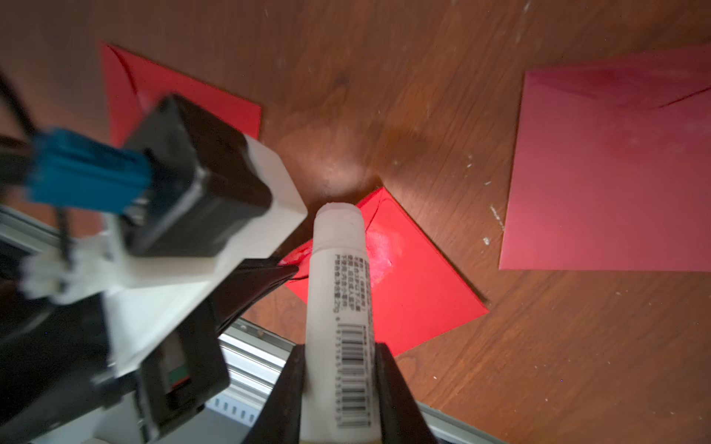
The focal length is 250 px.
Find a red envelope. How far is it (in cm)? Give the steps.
Pixel: (611, 195)
Opposite edges: (605, 61), (605, 269)
Apparent span = 269 − 61 = 208 px
Actual span ≈ 10.7 cm
Distance from the camera = focal length × actual span / apparent span = 250 × 10.7 / 208 = 12.9 cm
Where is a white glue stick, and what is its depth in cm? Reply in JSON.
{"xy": [339, 398], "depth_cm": 6.8}
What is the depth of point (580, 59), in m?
0.115
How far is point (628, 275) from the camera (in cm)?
14.8
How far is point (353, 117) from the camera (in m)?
0.143
